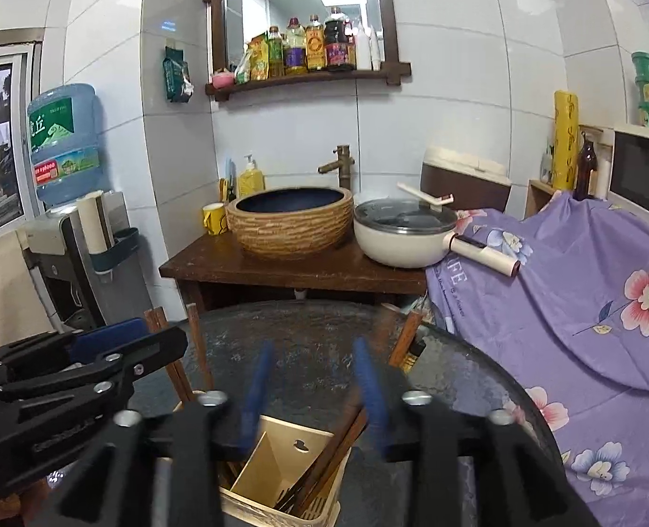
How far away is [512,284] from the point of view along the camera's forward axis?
1.896 ft

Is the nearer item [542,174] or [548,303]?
[548,303]

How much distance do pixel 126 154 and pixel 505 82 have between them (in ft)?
4.547

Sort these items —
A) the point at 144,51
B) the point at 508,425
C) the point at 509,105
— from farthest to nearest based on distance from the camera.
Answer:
1. the point at 509,105
2. the point at 144,51
3. the point at 508,425

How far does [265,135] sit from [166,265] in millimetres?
624

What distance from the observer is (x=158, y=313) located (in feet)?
0.665

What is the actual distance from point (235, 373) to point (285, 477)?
238mm

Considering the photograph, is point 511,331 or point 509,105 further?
point 509,105

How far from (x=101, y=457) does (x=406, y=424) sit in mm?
85

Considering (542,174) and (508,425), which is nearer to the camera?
(508,425)

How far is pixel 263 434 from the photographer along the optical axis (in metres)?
0.206

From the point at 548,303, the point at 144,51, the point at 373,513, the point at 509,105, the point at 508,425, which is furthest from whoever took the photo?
the point at 509,105

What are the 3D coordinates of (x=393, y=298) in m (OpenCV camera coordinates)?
(0.181, 0.092, 0.749)

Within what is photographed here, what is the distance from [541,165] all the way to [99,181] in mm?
1657

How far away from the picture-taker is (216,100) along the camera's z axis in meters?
1.014

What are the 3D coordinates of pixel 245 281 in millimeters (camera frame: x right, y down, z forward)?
(-217, 50, 784)

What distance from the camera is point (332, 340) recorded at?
51.7 centimetres

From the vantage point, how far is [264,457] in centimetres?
20.7

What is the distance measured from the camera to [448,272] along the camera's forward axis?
2.278 ft

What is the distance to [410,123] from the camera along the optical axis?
95.1cm

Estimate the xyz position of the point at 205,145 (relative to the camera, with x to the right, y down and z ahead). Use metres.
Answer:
(-0.479, -0.482, 1.048)

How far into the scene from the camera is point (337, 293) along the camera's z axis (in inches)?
31.57

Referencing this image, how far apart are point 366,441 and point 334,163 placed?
85.3 cm
